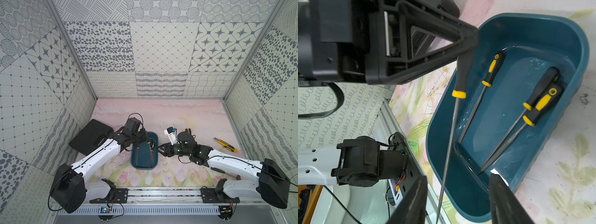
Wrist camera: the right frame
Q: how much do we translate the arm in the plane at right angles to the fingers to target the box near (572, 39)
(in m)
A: right 0.126, up 0.063
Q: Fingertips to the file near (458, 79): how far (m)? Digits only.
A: 0.077
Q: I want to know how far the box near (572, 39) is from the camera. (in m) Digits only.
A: 0.169
